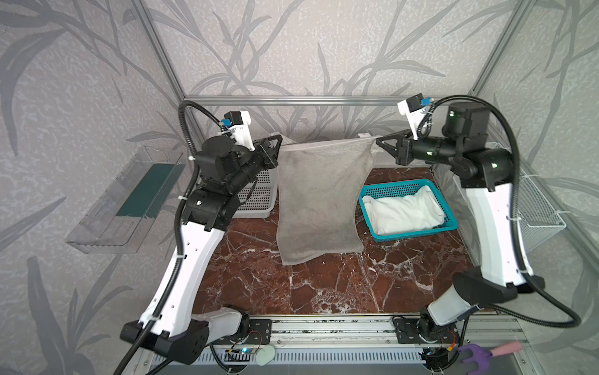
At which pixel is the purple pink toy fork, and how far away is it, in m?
(482, 355), 0.712 m
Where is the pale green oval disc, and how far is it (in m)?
(265, 356), 0.702 m
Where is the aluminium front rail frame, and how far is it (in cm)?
(304, 345), 74.1 cm
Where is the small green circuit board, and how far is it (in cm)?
(244, 350), 72.6 cm
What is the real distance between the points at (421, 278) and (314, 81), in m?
0.879
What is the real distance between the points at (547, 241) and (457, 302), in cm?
37.4
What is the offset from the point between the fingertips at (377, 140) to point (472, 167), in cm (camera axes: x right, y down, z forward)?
11.4, 8.8, -19.5
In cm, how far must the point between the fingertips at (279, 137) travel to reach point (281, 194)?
24.9
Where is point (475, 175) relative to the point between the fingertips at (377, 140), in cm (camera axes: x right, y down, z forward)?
12.4, 10.2, -19.1
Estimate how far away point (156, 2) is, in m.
0.727
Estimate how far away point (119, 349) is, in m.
0.678
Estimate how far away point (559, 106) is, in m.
0.643
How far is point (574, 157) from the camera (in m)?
0.610
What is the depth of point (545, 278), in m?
0.685
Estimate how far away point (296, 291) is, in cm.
84.6
